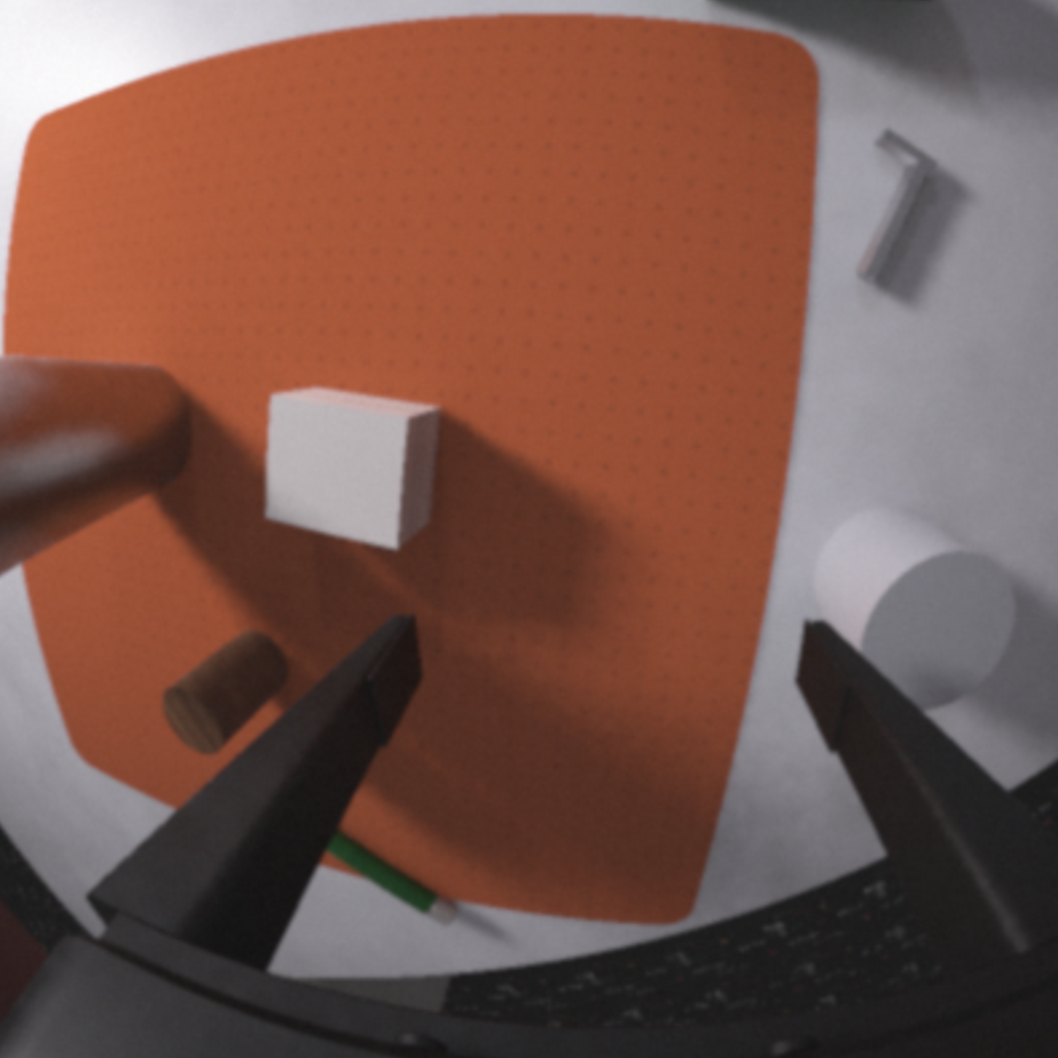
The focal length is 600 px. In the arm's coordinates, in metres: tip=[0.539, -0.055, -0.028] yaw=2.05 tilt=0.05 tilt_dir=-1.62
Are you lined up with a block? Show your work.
Block: pixel (350, 465)
Going straight down, the gripper lands at: (619, 559)
Error right in the image ~ -0.080 m
Error up in the image ~ 0.036 m
Image right, in the arm's axes = (cos(yaw), sin(yaw)) = (cos(2.05), sin(2.05)) = (-0.461, 0.887)
Image up, in the arm's axes = (-sin(yaw), cos(yaw)) = (-0.887, -0.461)
Move = error right * image right + error up * image up = -0.080 * (-0.461, 0.887) + 0.036 * (-0.887, -0.461) = (0.005, -0.088) m
Target = tip + move = (0.539, -0.055) + (0.005, -0.088) = (0.544, -0.143) m
Length of the move = sqrt(0.005**2 + (-0.088)**2) = 0.088 m
Lined up (within 0.02 m)? 0.088 >= 0.02, so no
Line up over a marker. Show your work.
Marker: pixel (393, 879)
Going straight down, the gripper lands at: (619, 559)
Error right in the image ~ -0.105 m
Error up in the image ~ -0.170 m
Image right, in the arm's axes = (cos(yaw), sin(yaw)) = (cos(2.05), sin(2.05)) = (-0.461, 0.887)
Image up, in the arm's axes = (-sin(yaw), cos(yaw)) = (-0.887, -0.461)
Move = error right * image right + error up * image up = -0.105 * (-0.461, 0.887) + (-0.170) * (-0.887, -0.461) = (0.199, -0.015) m
Target = tip + move = (0.539, -0.055) + (0.199, -0.015) = (0.738, -0.070) m
Length of the move = sqrt(0.199**2 + (-0.015)**2) = 0.200 m
Lined up already (within 0.02 m)? 0.200 >= 0.02, so no
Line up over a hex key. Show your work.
Hex key: pixel (898, 202)
Going straight down, the gripper lands at: (619, 559)
Error right in the image ~ 0.089 m
Error up in the image ~ 0.122 m
Image right, in the arm's axes = (cos(yaw), sin(yaw)) = (cos(2.05), sin(2.05)) = (-0.461, 0.887)
Image up, in the arm's axes = (-sin(yaw), cos(yaw)) = (-0.887, -0.461)
Move = error right * image right + error up * image up = 0.089 * (-0.461, 0.887) + 0.122 * (-0.887, -0.461) = (-0.149, 0.023) m
Target = tip + move = (0.539, -0.055) + (-0.149, 0.023) = (0.390, -0.032) m
Length of the move = sqrt((-0.149)**2 + 0.023**2) = 0.151 m
Lined up already (within 0.02 m)? 0.151 >= 0.02, so no
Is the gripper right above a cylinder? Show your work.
Cylinder: pixel (914, 602)
Going straight down, the gripper lands at: (619, 559)
Error right in the image ~ 0.082 m
Error up in the image ~ 0.005 m (measured parallel to the ground, though from here the point appears below the landing spot)
Image right, in the arm's axes = (cos(yaw), sin(yaw)) = (cos(2.05), sin(2.05)) = (-0.461, 0.887)
Image up, in the arm's axes = (-sin(yaw), cos(yaw)) = (-0.887, -0.461)
Move = error right * image right + error up * image up = 0.082 * (-0.461, 0.887) + 0.005 * (-0.887, -0.461) = (-0.042, 0.070) m
Target = tip + move = (0.539, -0.055) + (-0.042, 0.070) = (0.497, 0.015) m
Length of the move = sqrt((-0.042)**2 + 0.070**2) = 0.082 m
Lined up (within 0.02 m)? 0.082 >= 0.02, so no
